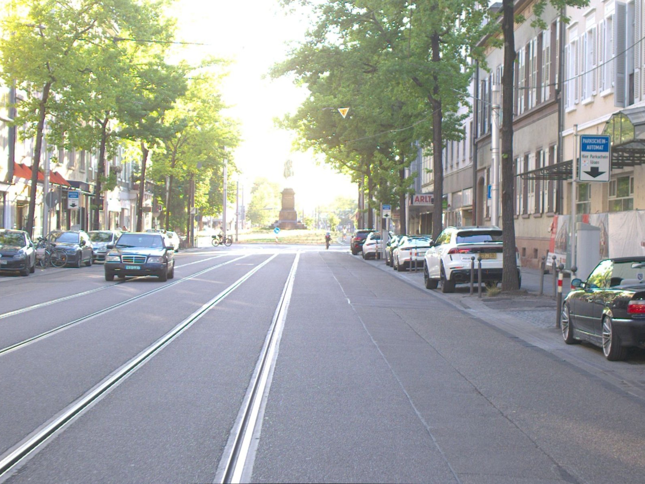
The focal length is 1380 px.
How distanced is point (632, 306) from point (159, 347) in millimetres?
5805

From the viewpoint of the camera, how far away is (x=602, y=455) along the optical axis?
965cm

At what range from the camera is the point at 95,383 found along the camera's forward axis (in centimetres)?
1298

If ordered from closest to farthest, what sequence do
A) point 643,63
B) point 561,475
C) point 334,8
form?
point 561,475 → point 643,63 → point 334,8

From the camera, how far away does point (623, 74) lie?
41.7 metres

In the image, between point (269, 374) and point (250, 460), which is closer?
point (250, 460)

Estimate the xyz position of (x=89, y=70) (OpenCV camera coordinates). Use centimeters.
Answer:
(-885, -646, 5226)

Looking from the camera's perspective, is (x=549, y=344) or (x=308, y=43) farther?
(x=308, y=43)

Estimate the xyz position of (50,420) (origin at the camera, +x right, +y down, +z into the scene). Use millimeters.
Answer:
(-2083, 1362, 10553)

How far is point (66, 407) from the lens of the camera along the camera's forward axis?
37.3 feet

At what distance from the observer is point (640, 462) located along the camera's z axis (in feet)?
31.2

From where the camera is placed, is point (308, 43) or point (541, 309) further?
point (308, 43)

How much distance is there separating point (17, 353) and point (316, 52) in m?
35.5

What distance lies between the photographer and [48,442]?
955 centimetres

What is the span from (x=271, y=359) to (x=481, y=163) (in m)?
60.8

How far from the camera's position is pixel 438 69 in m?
50.6

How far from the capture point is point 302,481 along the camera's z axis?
8272mm

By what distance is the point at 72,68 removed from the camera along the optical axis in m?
49.5

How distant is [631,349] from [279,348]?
14.2ft

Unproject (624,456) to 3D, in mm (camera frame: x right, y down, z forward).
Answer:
(2100, 1484, 9656)

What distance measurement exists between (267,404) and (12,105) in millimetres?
53063

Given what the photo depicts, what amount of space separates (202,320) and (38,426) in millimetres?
11910

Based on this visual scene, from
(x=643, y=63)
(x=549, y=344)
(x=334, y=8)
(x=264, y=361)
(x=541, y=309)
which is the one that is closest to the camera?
(x=264, y=361)
